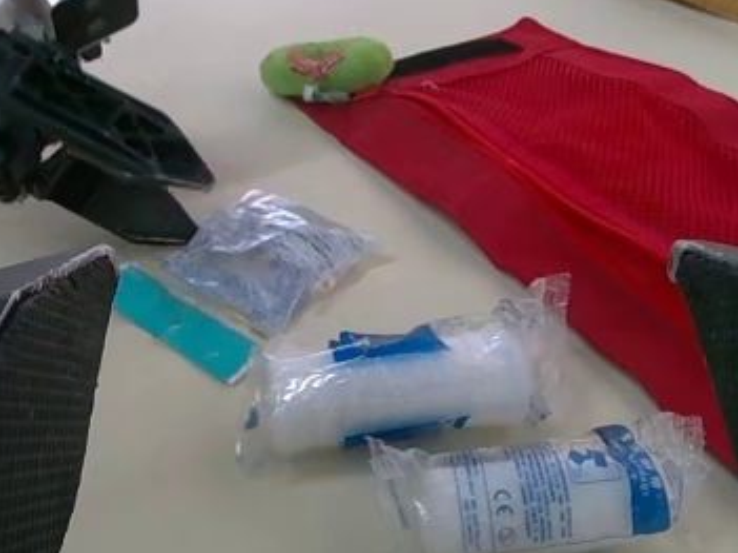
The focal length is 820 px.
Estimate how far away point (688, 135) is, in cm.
39.1
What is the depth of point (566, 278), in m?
0.302
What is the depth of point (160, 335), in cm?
31.1
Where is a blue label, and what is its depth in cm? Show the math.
Location: (650, 511)
Opposite edges: (618, 424), (658, 531)
Apparent size = √((658 - 618)² + (531 - 424)²) = 114 px
Real size ≈ 3.1 cm
Depth = focal length · real size / apparent size = 820 · 3.1 / 114 = 22.3 cm
